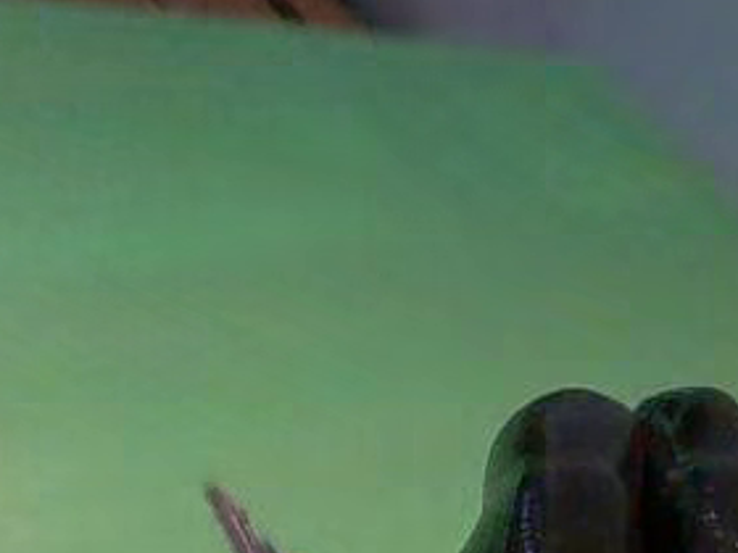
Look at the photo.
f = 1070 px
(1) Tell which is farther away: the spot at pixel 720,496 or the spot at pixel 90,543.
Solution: spot at pixel 90,543
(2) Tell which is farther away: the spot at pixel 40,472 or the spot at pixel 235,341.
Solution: spot at pixel 235,341
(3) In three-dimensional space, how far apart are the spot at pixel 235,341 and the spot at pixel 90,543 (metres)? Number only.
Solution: 0.094
